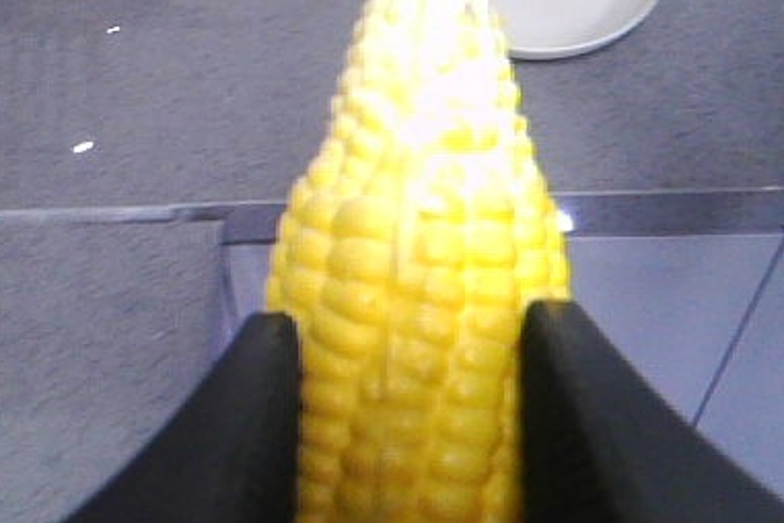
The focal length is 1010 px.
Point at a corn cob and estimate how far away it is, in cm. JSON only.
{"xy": [420, 239], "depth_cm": 11.3}
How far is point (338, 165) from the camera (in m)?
0.122
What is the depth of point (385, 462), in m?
0.083
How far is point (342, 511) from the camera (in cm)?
7.6
